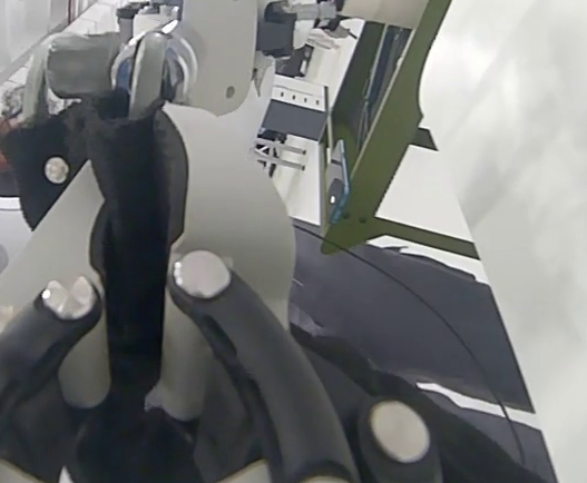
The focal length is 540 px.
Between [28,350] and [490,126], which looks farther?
[490,126]

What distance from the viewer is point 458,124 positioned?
484 mm

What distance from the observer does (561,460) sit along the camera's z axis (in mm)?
300

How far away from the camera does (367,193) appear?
82.5cm

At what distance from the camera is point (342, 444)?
0.07 metres

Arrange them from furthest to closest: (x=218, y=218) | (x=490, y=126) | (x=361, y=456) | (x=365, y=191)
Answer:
(x=365, y=191) → (x=490, y=126) → (x=218, y=218) → (x=361, y=456)

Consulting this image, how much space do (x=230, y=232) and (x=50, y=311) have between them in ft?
0.12

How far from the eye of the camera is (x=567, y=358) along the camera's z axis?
31.1 centimetres

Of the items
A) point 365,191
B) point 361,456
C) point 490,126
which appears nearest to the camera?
point 361,456

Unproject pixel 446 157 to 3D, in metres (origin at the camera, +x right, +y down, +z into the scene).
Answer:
(0.127, -0.073, 0.497)

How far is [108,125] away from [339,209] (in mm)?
753

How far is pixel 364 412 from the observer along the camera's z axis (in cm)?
8.1

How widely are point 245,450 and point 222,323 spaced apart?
0.057ft

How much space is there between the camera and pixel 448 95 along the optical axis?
1.702 ft

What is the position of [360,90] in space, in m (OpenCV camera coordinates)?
(0.121, -0.269, 0.993)

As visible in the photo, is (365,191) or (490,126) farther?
(365,191)

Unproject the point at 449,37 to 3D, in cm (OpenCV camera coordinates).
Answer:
(14.9, -19.6, 54.3)

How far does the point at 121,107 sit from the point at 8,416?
0.225 ft

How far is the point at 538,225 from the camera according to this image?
0.35m

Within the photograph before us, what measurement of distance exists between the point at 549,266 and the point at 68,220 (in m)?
0.30

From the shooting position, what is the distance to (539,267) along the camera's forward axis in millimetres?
347
